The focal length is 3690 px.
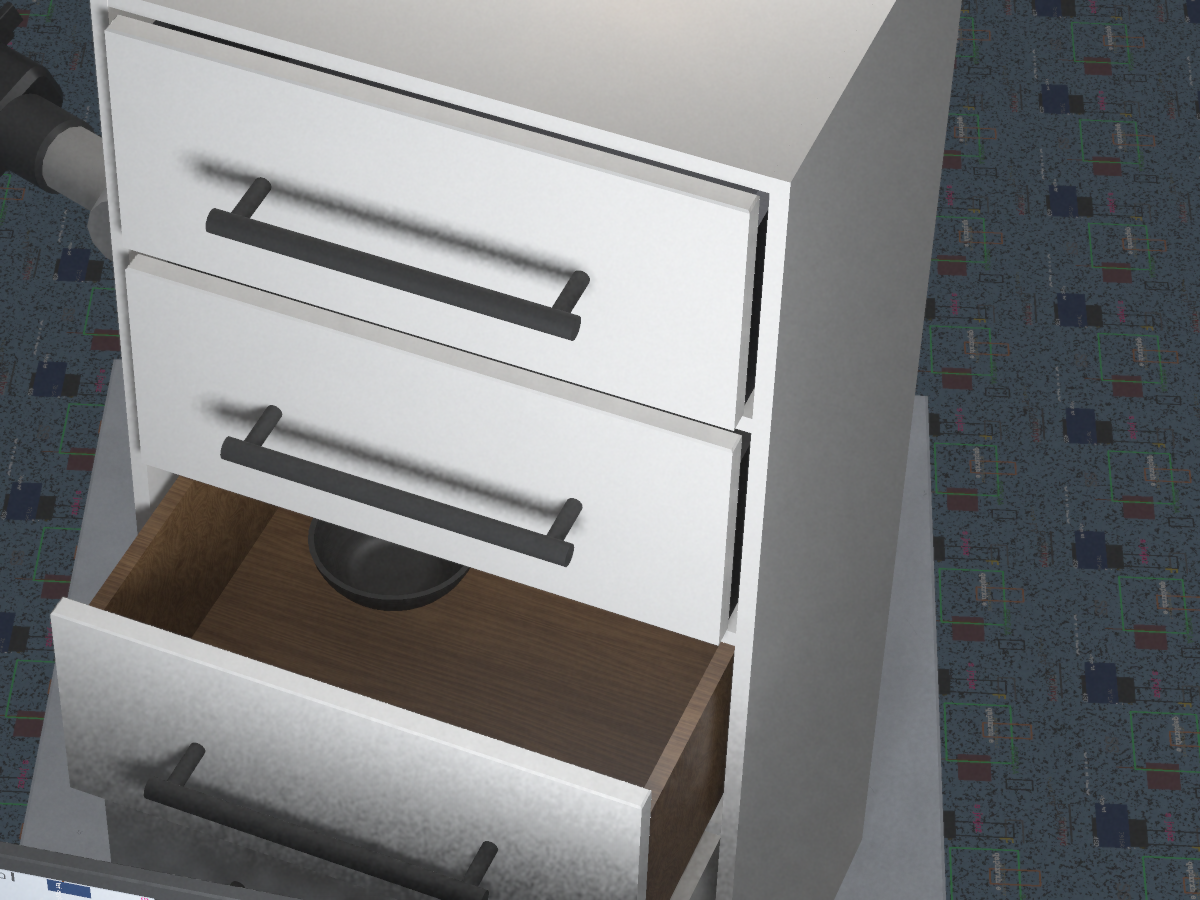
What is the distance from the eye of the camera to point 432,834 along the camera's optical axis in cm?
169.1

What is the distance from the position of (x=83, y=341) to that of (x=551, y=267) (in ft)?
7.182

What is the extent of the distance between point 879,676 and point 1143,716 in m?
1.386

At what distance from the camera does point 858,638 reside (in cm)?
193.2

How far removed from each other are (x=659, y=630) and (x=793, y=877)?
0.180 m

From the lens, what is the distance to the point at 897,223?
5.625 feet

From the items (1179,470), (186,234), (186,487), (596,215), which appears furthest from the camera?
(1179,470)

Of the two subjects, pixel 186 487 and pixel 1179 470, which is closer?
pixel 186 487

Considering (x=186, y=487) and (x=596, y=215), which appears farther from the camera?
(x=186, y=487)

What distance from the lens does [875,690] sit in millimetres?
2029

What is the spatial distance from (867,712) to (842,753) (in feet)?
0.149

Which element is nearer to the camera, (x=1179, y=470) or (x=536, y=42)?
(x=536, y=42)

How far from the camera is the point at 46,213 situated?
3823mm

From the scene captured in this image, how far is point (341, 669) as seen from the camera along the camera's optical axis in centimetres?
183.6

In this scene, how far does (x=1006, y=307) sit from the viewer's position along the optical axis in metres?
3.758

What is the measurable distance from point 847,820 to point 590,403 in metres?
0.534

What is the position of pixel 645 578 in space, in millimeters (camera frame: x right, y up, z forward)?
(21, -58, 1661)

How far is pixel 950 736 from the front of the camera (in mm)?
3343

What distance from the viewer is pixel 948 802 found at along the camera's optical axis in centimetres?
328.7

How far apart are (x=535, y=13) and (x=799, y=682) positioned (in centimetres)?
41.0

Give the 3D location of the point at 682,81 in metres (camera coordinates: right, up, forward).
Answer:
(0.034, 0.153, 1.532)

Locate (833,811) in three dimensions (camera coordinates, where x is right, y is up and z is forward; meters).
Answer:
(0.128, -0.197, 2.013)

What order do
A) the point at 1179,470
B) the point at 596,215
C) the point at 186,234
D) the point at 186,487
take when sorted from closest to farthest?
the point at 596,215 < the point at 186,234 < the point at 186,487 < the point at 1179,470
